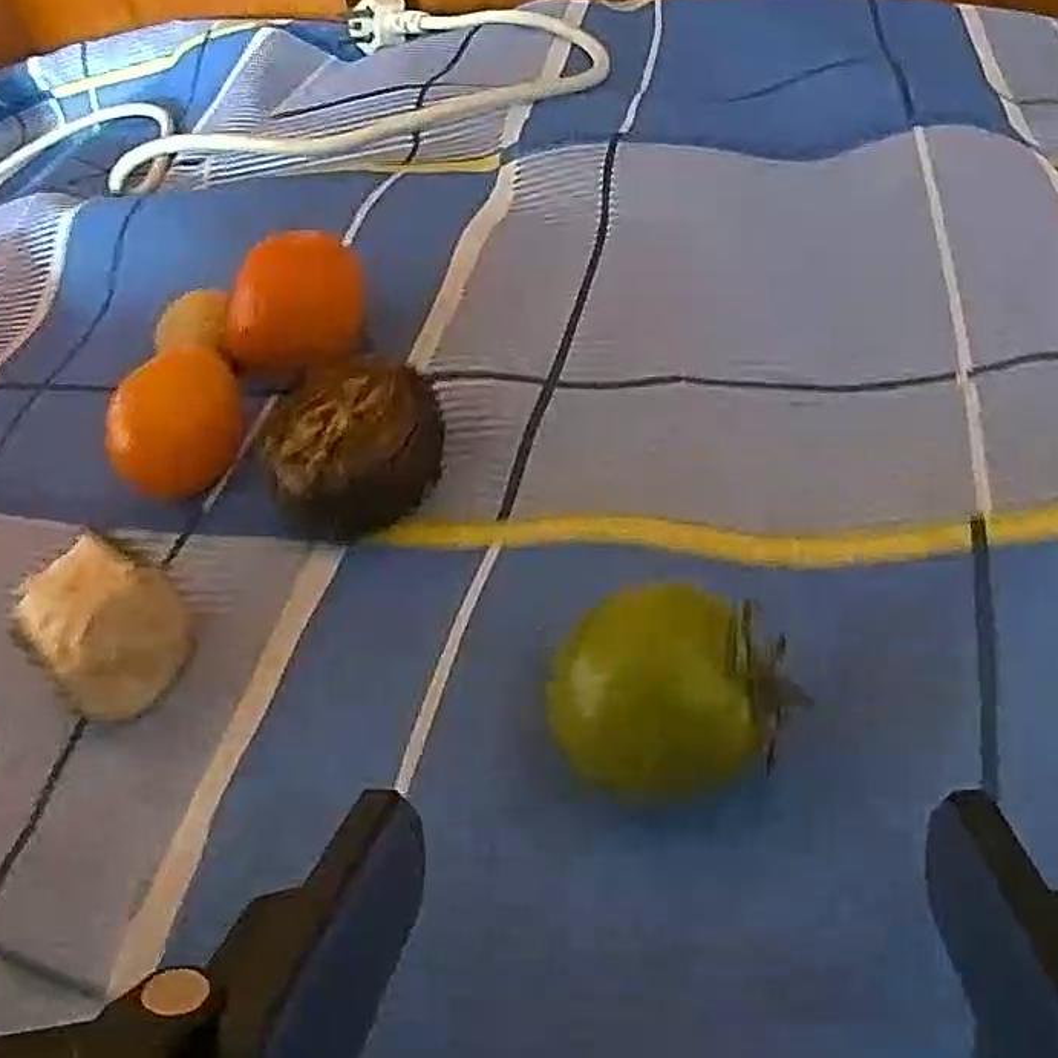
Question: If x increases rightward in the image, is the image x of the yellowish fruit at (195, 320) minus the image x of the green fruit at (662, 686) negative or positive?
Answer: Negative.

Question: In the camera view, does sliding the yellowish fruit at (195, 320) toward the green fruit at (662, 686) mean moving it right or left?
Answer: Right.

